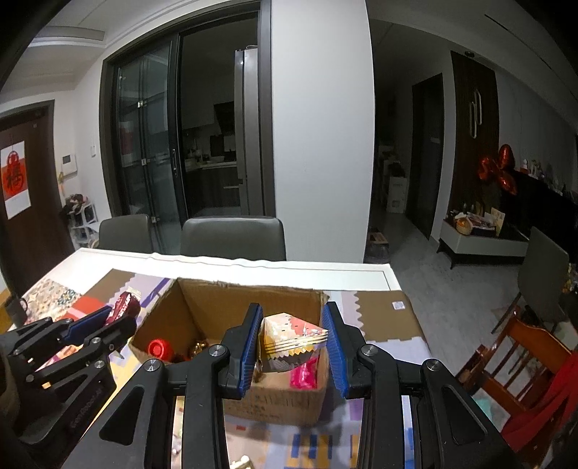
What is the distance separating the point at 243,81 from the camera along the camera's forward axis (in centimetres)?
121.1

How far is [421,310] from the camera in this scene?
4.610 ft

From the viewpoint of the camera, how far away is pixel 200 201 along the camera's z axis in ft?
11.255

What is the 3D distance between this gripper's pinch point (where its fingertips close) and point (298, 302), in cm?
17.8

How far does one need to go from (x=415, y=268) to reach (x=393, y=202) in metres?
1.671

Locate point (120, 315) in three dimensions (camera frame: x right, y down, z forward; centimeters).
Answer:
(-13.8, 5.4, 13.3)

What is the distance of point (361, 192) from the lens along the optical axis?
1281 mm

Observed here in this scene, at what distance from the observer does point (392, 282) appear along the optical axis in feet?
1.813

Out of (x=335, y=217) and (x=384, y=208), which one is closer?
(x=335, y=217)

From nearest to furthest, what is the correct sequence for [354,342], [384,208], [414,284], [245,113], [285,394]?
[354,342], [285,394], [245,113], [414,284], [384,208]

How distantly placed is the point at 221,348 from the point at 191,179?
148.36 inches

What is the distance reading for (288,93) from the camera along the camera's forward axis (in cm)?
104.7

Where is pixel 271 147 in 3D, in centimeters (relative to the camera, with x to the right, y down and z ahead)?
(-12.2, -59.2, 121.2)

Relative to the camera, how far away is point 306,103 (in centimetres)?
106.6

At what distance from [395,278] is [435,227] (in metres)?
2.241

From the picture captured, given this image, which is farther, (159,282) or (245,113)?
(245,113)

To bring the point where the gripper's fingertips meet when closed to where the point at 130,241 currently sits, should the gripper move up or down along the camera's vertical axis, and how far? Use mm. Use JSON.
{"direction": "up", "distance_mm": 68}

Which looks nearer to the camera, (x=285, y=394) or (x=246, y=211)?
(x=285, y=394)

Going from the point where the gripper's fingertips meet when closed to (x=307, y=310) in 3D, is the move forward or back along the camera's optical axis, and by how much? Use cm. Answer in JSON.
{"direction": "forward", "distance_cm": 17.8}

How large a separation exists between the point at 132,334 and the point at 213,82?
12.806ft

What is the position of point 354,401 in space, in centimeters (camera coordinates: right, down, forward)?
(9.6, 23.5, 27.4)

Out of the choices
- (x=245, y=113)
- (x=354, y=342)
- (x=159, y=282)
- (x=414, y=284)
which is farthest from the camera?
(x=414, y=284)

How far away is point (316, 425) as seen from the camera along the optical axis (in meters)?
0.243

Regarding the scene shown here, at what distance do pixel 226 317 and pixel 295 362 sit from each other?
0.265 m

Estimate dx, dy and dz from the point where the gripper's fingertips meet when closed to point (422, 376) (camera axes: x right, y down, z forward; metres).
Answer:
(0.044, 0.008, -0.071)

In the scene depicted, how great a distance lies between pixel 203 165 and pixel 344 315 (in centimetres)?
354.2

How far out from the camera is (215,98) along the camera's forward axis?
2816 mm
